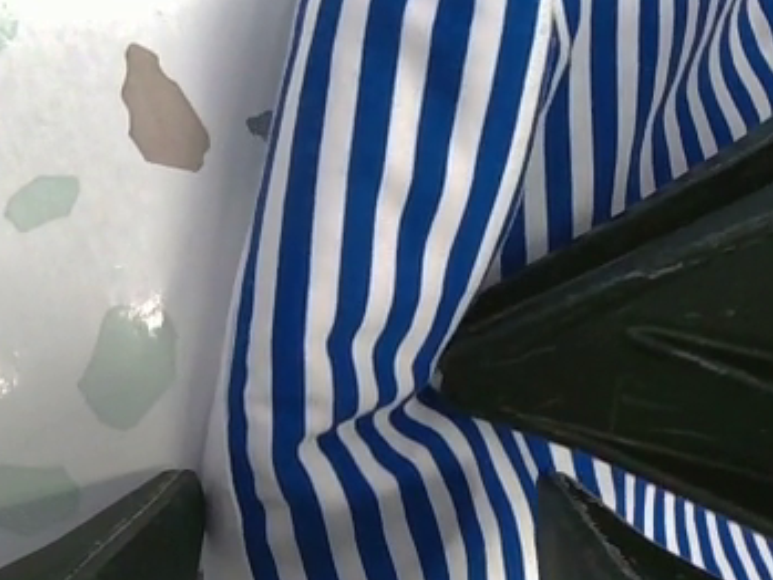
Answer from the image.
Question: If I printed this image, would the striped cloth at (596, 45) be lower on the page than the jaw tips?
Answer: no

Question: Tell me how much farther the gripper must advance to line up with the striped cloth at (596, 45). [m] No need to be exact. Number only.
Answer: 0.08

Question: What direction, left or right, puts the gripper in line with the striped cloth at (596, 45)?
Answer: right

